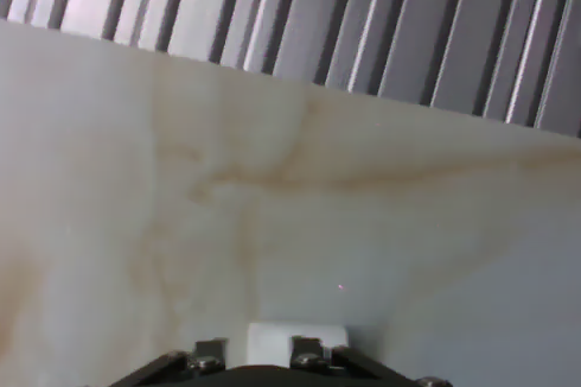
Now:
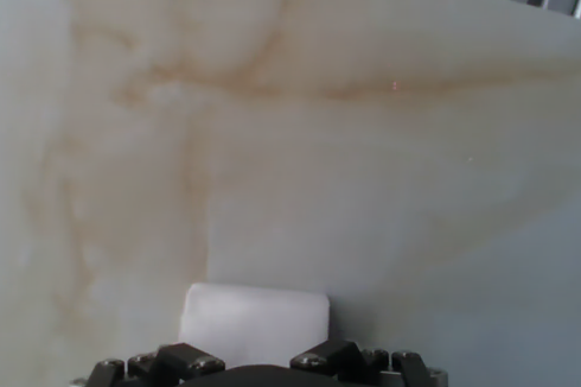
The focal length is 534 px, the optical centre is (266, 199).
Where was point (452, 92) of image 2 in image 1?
[420, 185]
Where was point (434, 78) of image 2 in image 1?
[407, 174]
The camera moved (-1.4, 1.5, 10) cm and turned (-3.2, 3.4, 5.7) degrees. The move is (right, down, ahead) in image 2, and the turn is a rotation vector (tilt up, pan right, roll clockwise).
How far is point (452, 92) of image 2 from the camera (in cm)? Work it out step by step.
In image 1: (420, 185)
Lens distortion: small
With the camera's turn undone = (420, 185) rotated by (3.2, -3.4, -5.7) degrees = (383, 142)
Parallax in x = 383 - 452 = -69 px
Pixels from centre = 383 - 266 = 117 px
Depth = (focal length * move right - pixels from centre * move ahead) / parallax = (534 * (-1.4) - 117 * 10) / (-69) = (-747.6 - 1170) / (-69) = -1917.6 / (-69) = 27.8 cm
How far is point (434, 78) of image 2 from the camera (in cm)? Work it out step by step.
In image 1: (407, 174)
Lens distortion: small
With the camera's turn undone = (407, 174) rotated by (3.2, -3.4, -5.7) degrees = (370, 132)
Parallax in x = 370 - 434 = -64 px
Pixels from centre = 370 - 266 = 104 px
Depth = (focal length * move right - pixels from centre * move ahead) / parallax = (534 * (-1.4) - 104 * 10) / (-64) = (-747.6 - 1040) / (-64) = -1787.6 / (-64) = 27.9 cm
